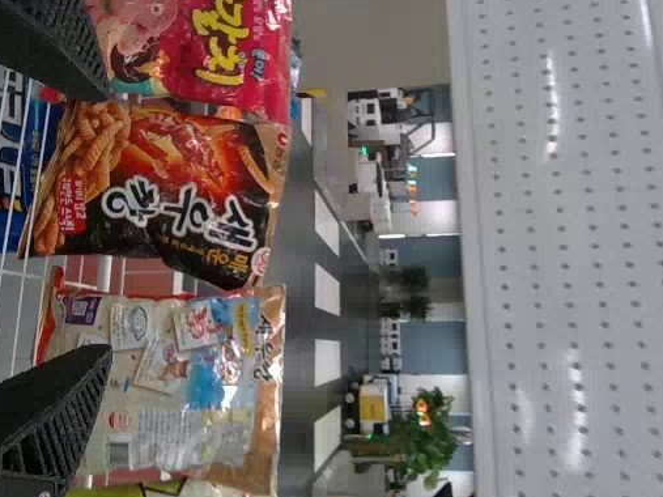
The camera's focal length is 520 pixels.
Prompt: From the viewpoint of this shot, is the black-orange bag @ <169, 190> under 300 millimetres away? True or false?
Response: false

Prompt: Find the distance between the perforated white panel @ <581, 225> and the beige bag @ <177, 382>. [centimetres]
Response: 34.8

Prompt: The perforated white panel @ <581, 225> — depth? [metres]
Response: 0.434

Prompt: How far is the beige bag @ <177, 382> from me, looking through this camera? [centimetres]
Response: 38.8

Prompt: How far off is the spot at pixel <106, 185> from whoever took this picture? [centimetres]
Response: 41.4

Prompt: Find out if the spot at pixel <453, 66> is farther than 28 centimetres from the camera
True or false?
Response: true

